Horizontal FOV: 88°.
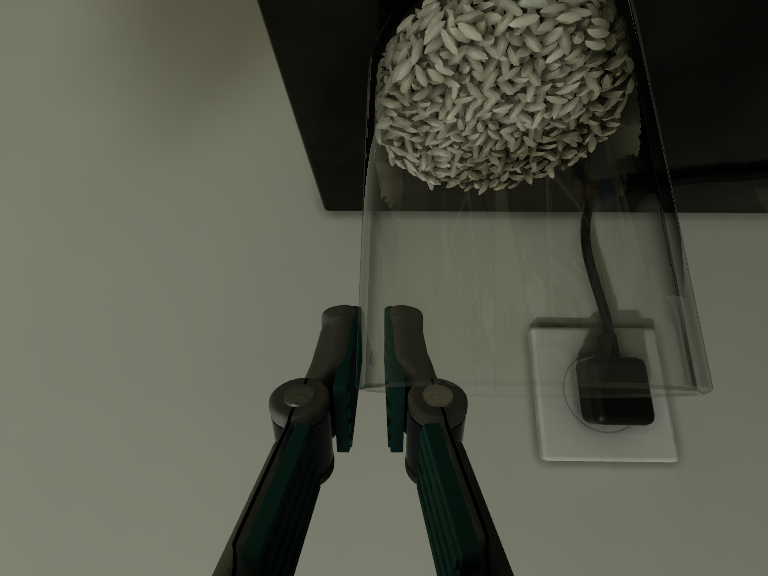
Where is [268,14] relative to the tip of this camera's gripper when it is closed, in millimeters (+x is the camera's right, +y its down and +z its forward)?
(-39, -126, 15)

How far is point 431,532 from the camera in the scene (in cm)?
8.8

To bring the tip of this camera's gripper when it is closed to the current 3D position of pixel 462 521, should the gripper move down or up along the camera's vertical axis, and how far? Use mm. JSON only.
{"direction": "down", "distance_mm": 18}

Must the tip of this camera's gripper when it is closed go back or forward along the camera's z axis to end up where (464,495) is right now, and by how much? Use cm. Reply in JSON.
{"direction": "back", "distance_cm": 5.8}

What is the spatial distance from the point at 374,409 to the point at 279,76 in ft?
0.935

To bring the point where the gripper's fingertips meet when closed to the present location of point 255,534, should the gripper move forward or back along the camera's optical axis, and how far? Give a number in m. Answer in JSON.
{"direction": "back", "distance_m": 0.065}

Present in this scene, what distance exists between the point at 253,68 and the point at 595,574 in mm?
444

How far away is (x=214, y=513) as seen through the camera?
24.6 cm

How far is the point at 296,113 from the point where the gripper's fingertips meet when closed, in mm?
135

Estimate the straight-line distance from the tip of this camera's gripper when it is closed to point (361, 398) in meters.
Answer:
0.140

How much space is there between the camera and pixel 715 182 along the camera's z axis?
257 millimetres

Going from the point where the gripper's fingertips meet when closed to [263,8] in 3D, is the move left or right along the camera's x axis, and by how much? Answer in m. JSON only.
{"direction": "left", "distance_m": 0.041}

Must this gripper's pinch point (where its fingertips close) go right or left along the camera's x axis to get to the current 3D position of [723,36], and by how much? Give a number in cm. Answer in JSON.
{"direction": "right", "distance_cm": 13.7}

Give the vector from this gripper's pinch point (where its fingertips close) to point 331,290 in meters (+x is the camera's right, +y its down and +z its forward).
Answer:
(-0.034, -0.022, 0.152)

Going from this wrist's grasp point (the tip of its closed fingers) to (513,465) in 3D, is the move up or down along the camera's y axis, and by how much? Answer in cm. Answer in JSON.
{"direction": "down", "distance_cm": 8.9}

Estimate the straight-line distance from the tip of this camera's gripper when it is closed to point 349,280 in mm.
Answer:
158

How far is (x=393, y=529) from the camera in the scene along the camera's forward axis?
9.57 inches

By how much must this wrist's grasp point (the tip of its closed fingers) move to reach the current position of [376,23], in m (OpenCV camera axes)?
(0.001, -0.125, 0.018)

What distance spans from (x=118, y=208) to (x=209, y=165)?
7.6cm

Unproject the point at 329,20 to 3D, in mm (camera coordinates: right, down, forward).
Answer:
(-21, -102, 151)
